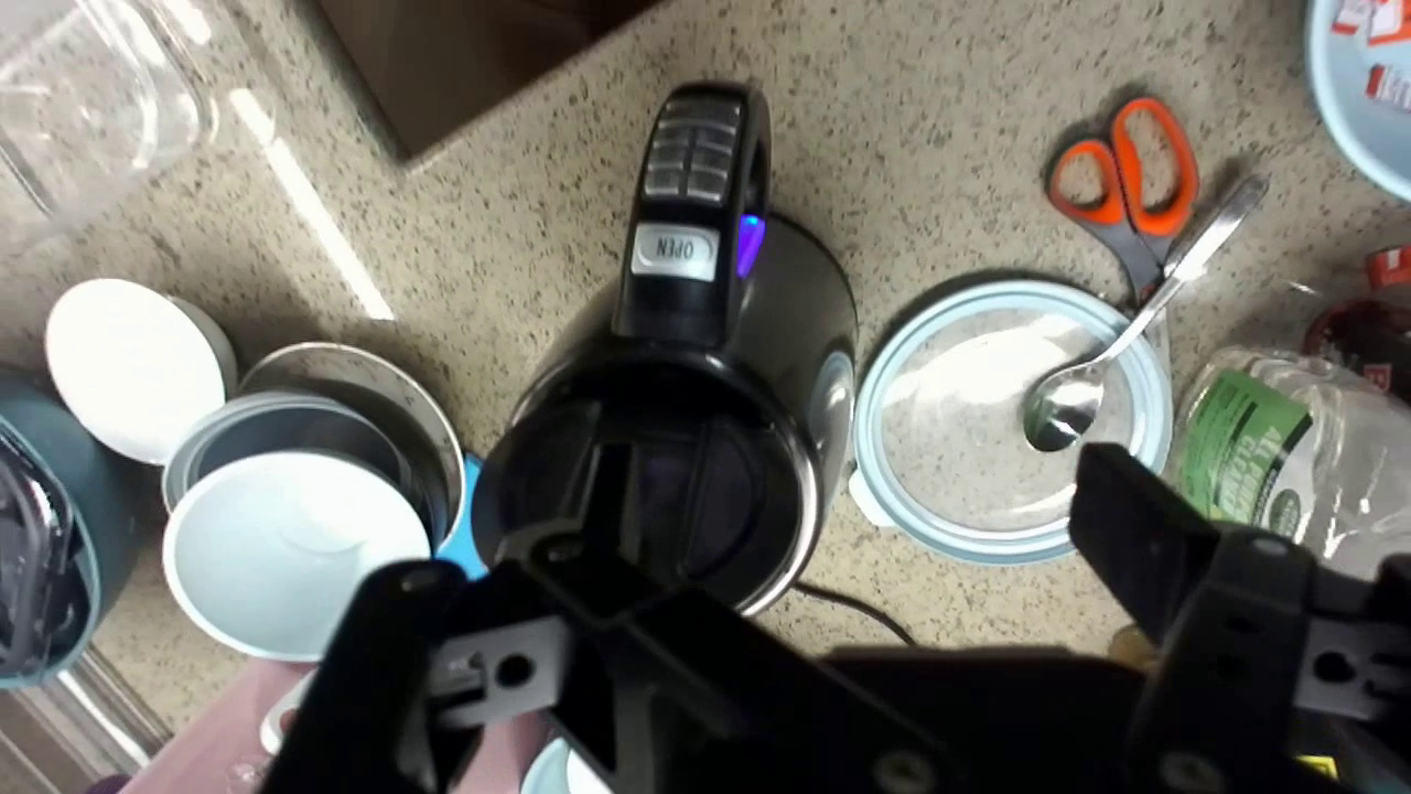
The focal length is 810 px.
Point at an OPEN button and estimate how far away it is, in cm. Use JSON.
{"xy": [676, 253], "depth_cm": 28.0}
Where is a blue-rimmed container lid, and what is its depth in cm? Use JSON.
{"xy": [937, 441], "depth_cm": 52.5}
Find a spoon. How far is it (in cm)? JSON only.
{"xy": [1066, 401], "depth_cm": 48.7}
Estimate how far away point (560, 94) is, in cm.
48.5
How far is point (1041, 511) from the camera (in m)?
0.531
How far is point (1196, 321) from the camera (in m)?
0.479
